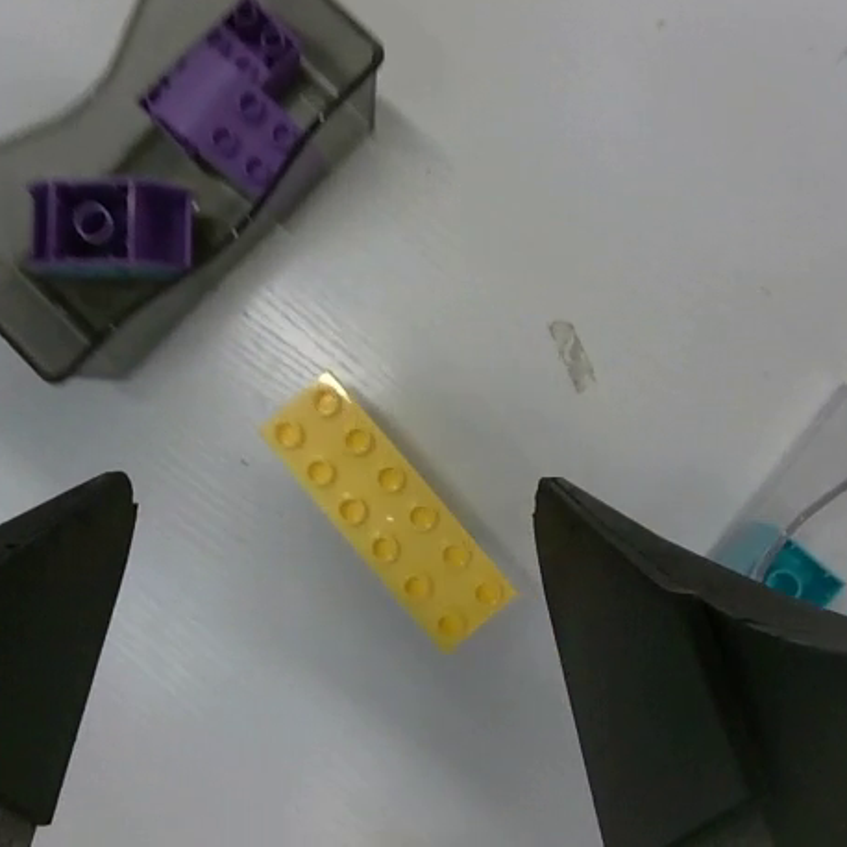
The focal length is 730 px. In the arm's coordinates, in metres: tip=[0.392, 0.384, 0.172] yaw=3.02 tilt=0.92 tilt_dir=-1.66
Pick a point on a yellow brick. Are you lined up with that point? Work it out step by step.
Yellow brick: pixel (335, 450)
Where the gripper would land, going straight down: (356, 471)
Error right in the picture ≈ -0.007 m
Error up in the picture ≈ 0.006 m
Picture right, in the arm's axes = (cos(yaw), sin(yaw)) = (cos(3.02), sin(3.02)) = (-0.993, 0.121)
Picture up, in the arm's axes = (-sin(yaw), cos(yaw)) = (-0.121, -0.993)
Move = error right × picture right + error up × picture up = -0.007 × (-0.993, 0.121) + 0.006 × (-0.121, -0.993) = (0.006, -0.007) m
New position = tip + move = (0.392, 0.384) + (0.006, -0.007) = (0.398, 0.377) m
Distance to move = √(0.006² + (-0.007)²) = 0.009 m
Lined up (within 0.02 m)? 0.009 < 0.02, so yes
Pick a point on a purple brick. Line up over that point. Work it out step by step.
Purple brick: pixel (97, 226)
Where the gripper would land, going straight down: (356, 471)
Error right in the picture ≈ -0.098 m
Error up in the picture ≈ 0.089 m
Picture right, in the arm's axes = (cos(yaw), sin(yaw)) = (cos(3.02), sin(3.02)) = (-0.993, 0.121)
Picture up, in the arm's axes = (-sin(yaw), cos(yaw)) = (-0.121, -0.993)
Move = error right × picture right + error up × picture up = -0.098 × (-0.993, 0.121) + 0.089 × (-0.121, -0.993) = (0.087, -0.100) m
New position = tip + move = (0.392, 0.384) + (0.087, -0.100) = (0.479, 0.284) m
Distance to move = √(0.087² + (-0.100)²) = 0.133 m
Lined up to begin with (within 0.02 m)? 0.133 ≥ 0.02, so no
